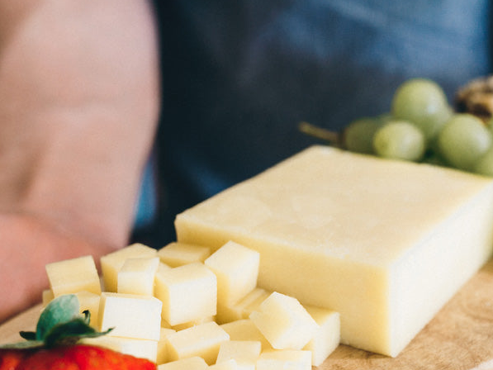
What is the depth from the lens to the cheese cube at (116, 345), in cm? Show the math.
Edge pixels: (83, 339), (156, 359)
Real span across the line of sight ≈ 2.2 cm
Span in pixels = √((156 - 83)² + (359 - 339)²) = 76 px
Focal length ≈ 1580 px
Depth = focal length × real span / span in pixels = 1580 × 2.2 / 76 = 45.7 cm
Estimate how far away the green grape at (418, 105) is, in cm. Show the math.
Edge pixels: (397, 89), (448, 120)
Real span across the line of sight ≈ 2.1 cm
Span in pixels = √((448 - 397)² + (120 - 89)²) = 60 px
Depth = focal length × real span / span in pixels = 1580 × 2.1 / 60 = 55.3 cm
